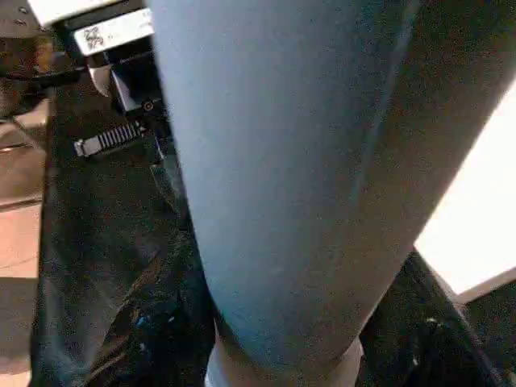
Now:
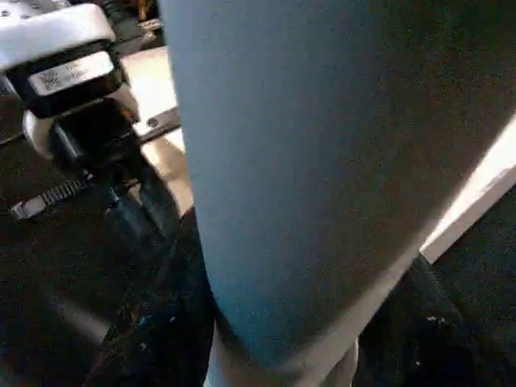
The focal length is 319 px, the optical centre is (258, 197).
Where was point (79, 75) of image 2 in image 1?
[120, 34]
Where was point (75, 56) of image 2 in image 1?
[114, 11]
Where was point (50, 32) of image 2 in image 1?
out of view
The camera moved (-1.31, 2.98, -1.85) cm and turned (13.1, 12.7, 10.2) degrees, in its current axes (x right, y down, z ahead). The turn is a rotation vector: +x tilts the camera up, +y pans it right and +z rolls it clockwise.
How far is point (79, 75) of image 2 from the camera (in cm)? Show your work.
In image 1: (120, 34)
Lens distortion: small
Corrected for the turn = (120, 34) rotated by (-13.1, -12.7, -10.2) degrees = (19, 136)
Shift in y = 136 − 75 = 61 px
Pixels from centre = 136 − 197 = -61 px
Depth = (focal length × move down − pixels from centre × move ahead) ÷ shift = (319 × 2.98 − (-61) × (-1.85)) ÷ 61 = (950.62 − 112.85) ÷ 61 = 837.77 ÷ 61 = 13.7 cm
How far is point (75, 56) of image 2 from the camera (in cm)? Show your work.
In image 1: (114, 11)
Lens distortion: small
Corrected for the turn = (114, 11) rotated by (-13.1, -12.7, -10.2) degrees = (11, 115)
Shift in x = 11 − 75 = -64 px
Pixels from centre = 11 − 258 = -247 px
Depth = (focal length × move right − pixels from centre × move ahead) ÷ shift = (319 × (-1.31) − (-247) × (-1.85)) ÷ (-64) = (-417.89 − 456.95) ÷ (-64) = -874.84 ÷ (-64) = 13.7 cm
